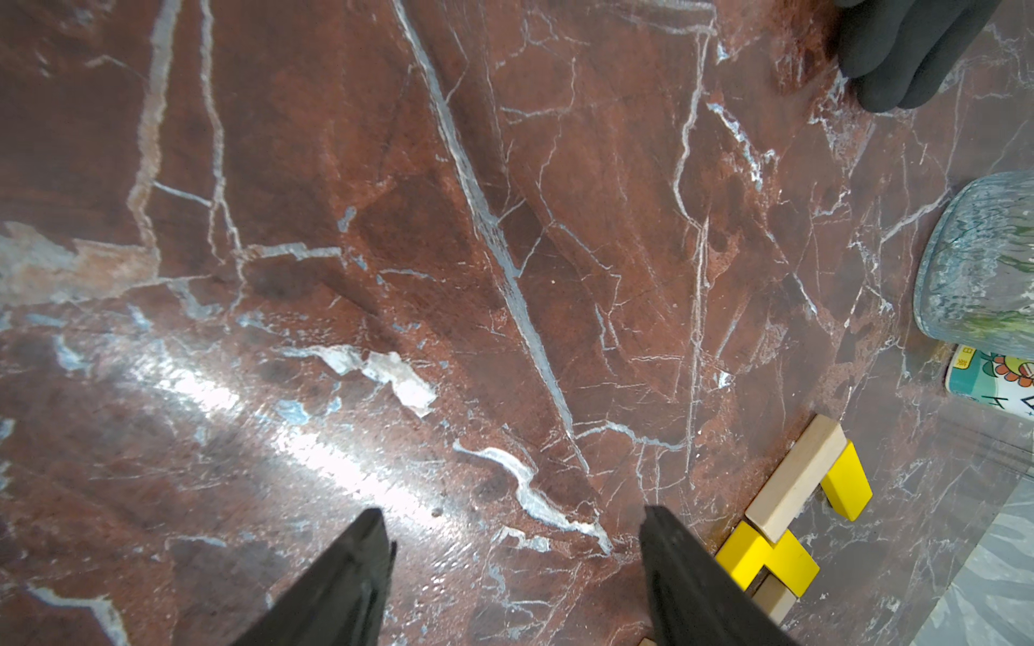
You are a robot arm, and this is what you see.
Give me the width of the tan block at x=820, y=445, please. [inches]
About 1.2 inches across.
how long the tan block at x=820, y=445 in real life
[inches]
About 3.6 inches, I think.
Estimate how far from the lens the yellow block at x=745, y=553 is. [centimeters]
Looks like 25.0 centimeters.
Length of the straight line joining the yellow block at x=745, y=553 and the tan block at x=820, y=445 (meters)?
Looks like 0.089 meters.
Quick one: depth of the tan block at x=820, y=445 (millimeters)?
It's 255 millimeters away.
